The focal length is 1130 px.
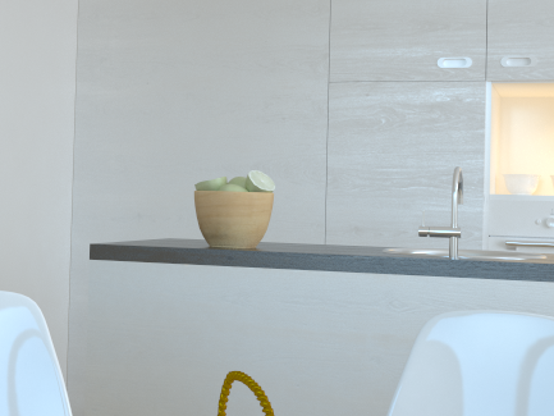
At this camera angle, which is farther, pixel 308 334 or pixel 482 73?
pixel 482 73

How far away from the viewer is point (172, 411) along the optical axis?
2780 mm

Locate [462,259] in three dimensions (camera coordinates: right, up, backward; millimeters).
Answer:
(420, -115, -2652)

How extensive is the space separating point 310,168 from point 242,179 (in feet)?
5.31

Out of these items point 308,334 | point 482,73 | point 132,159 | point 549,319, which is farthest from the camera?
point 132,159

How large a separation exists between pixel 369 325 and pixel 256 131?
204 cm

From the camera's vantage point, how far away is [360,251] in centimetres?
289

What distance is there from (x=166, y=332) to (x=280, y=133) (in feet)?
6.25

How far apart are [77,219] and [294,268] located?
2.27 m

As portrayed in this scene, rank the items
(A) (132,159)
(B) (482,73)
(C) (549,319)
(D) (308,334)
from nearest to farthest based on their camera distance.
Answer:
1. (C) (549,319)
2. (D) (308,334)
3. (B) (482,73)
4. (A) (132,159)

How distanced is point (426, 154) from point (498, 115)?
0.54 meters

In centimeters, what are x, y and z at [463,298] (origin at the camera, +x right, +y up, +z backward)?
(42, -20, -261)

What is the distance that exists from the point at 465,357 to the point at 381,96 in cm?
265

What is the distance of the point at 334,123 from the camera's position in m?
4.52

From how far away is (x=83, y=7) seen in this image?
478 cm

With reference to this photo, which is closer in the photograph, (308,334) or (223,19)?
(308,334)

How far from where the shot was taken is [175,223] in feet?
15.3

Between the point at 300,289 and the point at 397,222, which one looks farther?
the point at 397,222

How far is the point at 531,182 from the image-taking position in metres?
4.60

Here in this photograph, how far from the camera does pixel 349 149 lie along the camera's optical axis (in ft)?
14.8

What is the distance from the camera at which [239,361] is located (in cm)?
274

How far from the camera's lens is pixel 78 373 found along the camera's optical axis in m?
4.78

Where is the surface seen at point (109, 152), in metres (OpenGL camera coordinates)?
(-0.71, 0.23, -4.75)
